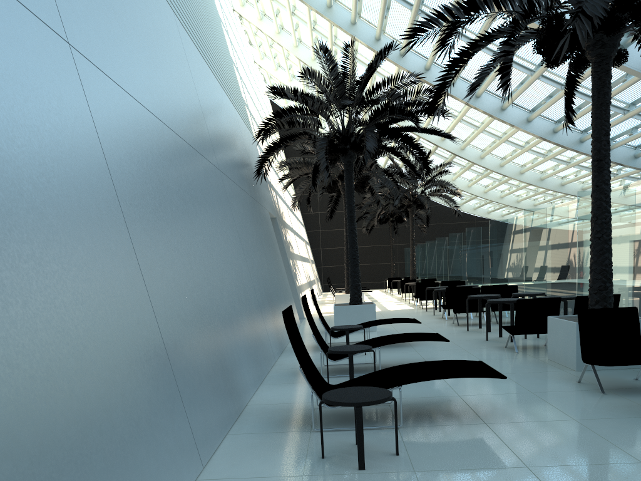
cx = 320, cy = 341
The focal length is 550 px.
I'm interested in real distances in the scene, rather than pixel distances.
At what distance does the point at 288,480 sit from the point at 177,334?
5.09 feet

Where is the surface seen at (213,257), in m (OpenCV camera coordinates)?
(-1.31, -1.03, 6.67)

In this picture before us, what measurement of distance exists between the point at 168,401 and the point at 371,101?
9.88m

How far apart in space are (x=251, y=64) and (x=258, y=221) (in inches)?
705

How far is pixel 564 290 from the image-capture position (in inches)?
459

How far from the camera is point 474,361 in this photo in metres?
5.86

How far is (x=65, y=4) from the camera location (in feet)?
13.3

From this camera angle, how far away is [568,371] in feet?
23.7

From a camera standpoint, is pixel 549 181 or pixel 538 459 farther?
pixel 549 181

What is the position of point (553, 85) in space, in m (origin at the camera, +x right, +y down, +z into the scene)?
(6.57, -7.25, 15.42)

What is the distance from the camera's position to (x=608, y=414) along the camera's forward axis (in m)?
5.18

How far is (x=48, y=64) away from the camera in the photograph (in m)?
3.48

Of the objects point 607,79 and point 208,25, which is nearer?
point 607,79

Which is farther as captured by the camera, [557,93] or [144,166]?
[557,93]

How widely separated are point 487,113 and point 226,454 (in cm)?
1749

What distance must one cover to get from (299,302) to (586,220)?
939cm

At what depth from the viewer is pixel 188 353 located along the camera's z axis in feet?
15.4

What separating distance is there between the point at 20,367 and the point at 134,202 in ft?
7.82

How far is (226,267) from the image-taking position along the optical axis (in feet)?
24.0

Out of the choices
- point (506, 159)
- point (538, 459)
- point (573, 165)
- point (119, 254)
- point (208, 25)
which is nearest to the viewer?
point (119, 254)

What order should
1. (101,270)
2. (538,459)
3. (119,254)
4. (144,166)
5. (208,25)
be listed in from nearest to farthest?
(101,270) < (119,254) < (538,459) < (144,166) < (208,25)

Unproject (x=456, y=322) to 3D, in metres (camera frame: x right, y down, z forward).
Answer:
(3.49, -0.51, 14.05)
